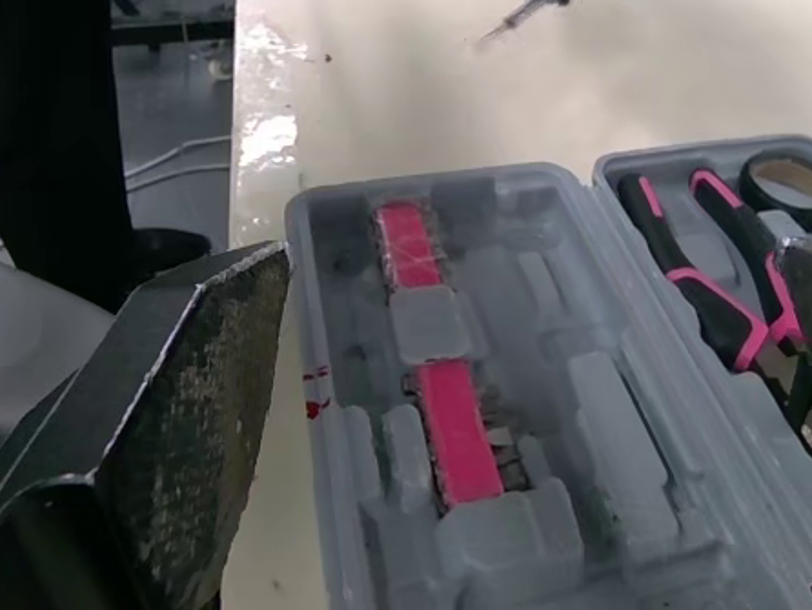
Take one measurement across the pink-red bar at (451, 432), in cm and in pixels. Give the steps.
Real size ~ 1.6 cm
Endpoints: (428, 438), (481, 425)
Size in the image = sqrt((481 - 428)**2 + (438 - 425)**2) = 55 px
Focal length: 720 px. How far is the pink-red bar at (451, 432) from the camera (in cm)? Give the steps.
Depth = focal length * real size / size in the image = 720 * 1.6 / 55 = 20.9 cm
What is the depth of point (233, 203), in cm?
30.7
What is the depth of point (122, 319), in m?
0.069
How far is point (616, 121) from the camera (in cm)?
35.9
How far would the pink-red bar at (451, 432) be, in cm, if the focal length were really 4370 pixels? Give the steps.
Depth = focal length * real size / size in the image = 4370 * 1.6 / 55 = 127.1 cm
